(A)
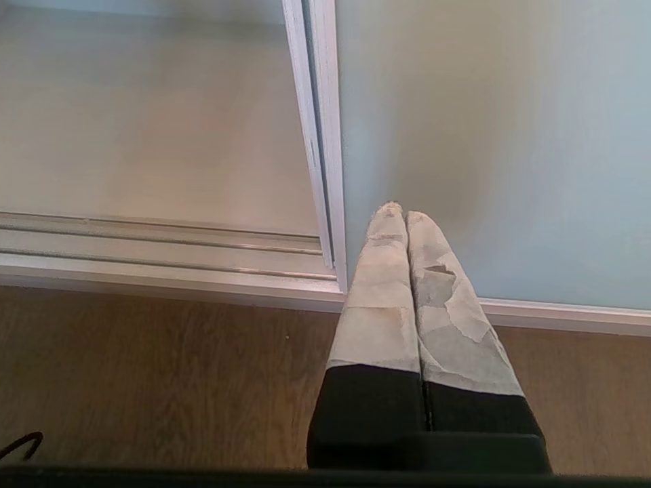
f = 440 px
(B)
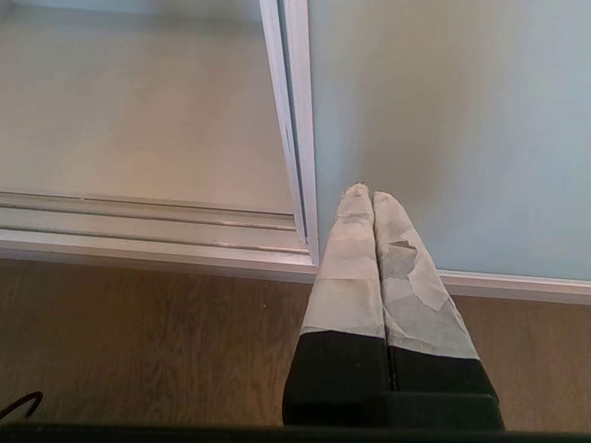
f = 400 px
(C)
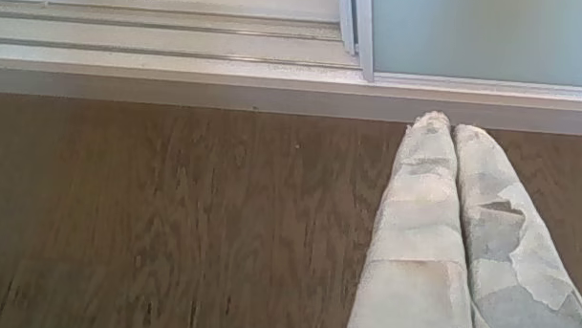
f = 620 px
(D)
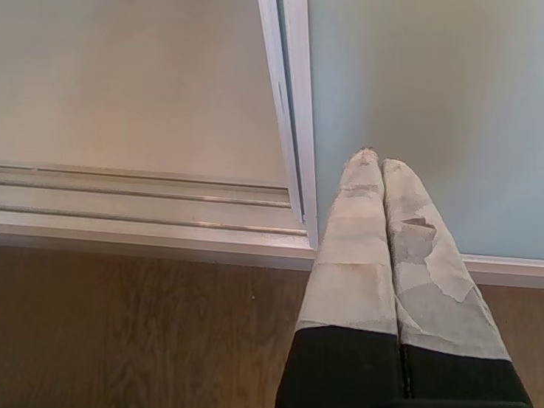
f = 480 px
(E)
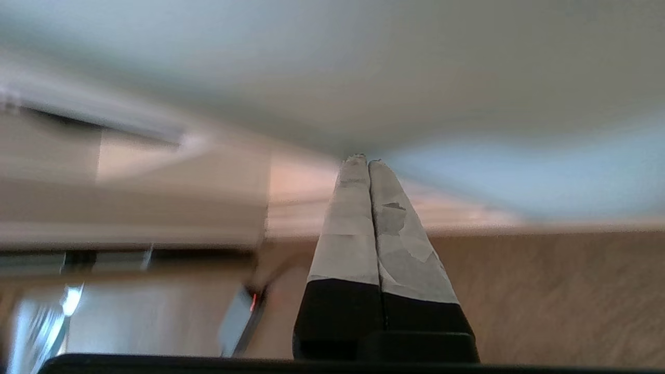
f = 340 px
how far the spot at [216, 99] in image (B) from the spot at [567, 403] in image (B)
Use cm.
~86.0 centimeters

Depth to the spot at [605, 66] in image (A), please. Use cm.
~25.8 centimeters

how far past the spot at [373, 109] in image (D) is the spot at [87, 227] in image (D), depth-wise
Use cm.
~35.5 centimeters

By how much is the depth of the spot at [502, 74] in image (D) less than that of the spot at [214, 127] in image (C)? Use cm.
53.1 centimeters

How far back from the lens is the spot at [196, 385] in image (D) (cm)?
~68.5 centimeters

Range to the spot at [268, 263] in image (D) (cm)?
~73.4 centimeters

